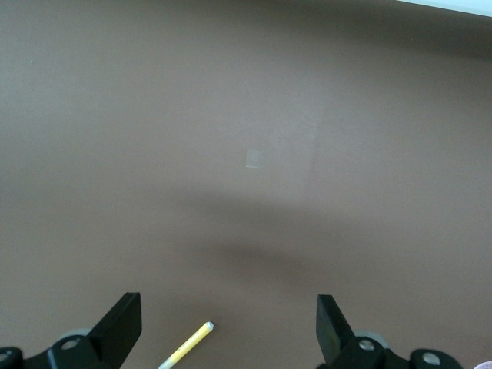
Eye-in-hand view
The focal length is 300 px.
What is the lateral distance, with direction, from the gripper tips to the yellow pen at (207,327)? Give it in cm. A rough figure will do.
left 6 cm
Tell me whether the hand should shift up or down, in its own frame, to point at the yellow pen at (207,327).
down
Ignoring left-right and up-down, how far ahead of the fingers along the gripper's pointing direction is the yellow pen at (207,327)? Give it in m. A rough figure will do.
0.33 m
